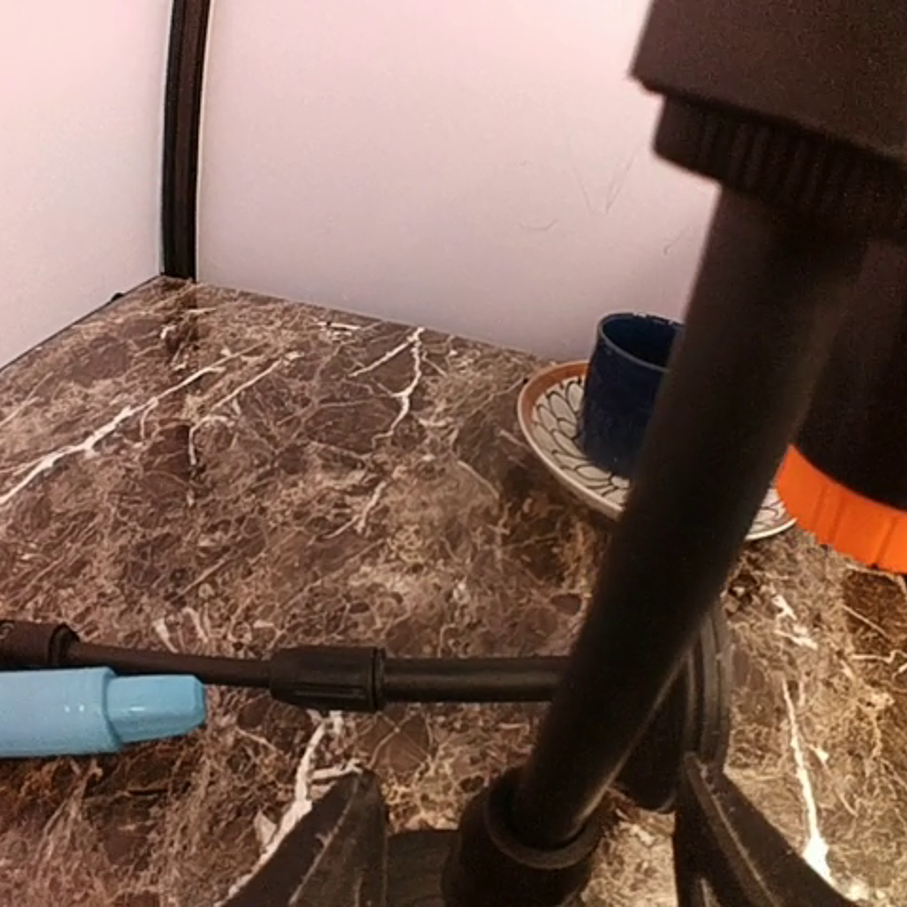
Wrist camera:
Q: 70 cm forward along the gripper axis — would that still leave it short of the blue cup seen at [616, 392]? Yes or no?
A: No.
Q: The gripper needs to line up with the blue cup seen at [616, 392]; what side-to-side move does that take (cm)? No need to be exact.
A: 6 cm right.
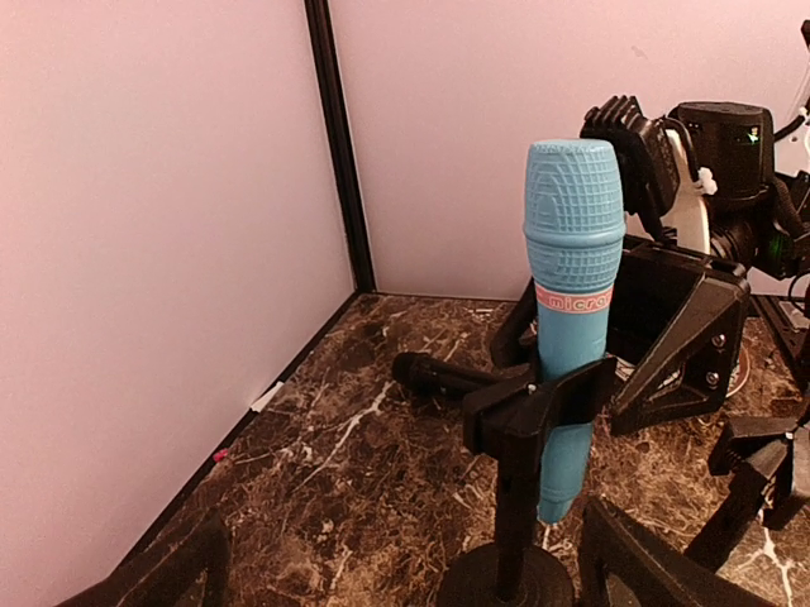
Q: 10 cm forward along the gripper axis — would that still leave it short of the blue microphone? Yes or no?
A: No.
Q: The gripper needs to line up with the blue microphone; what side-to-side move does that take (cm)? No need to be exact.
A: 6 cm right.
